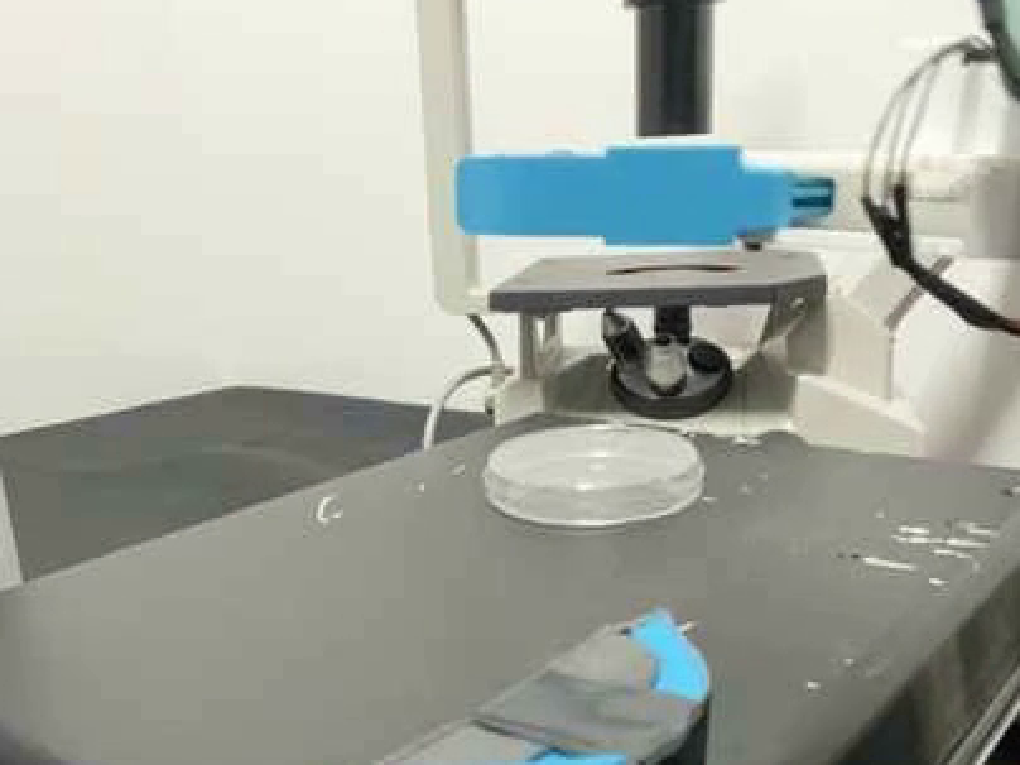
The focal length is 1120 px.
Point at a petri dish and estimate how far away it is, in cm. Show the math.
Location: (564, 486)
Edge pixels: (486, 477), (703, 477)
Size in pixels = 703 − 486 = 217 px
Real size ≈ 7.9 cm
Depth = focal length × real size / size in pixels = 1120 × 7.9 / 217 = 40.8 cm
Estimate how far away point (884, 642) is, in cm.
28.5
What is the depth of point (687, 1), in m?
0.570
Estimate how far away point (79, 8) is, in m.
1.007
